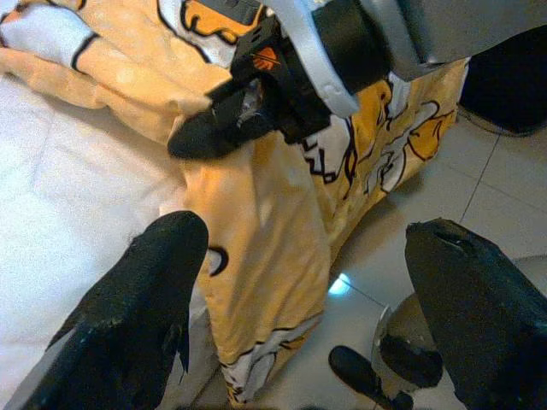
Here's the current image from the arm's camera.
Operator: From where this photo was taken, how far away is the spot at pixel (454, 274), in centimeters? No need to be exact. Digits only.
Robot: 8
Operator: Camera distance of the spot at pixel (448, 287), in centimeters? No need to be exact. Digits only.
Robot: 8
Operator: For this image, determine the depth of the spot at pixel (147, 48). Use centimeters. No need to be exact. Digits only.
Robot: 31
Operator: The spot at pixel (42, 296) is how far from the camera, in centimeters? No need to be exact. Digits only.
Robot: 23
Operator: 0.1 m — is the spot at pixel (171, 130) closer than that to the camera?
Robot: No.
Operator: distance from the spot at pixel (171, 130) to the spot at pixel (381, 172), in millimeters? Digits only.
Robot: 556
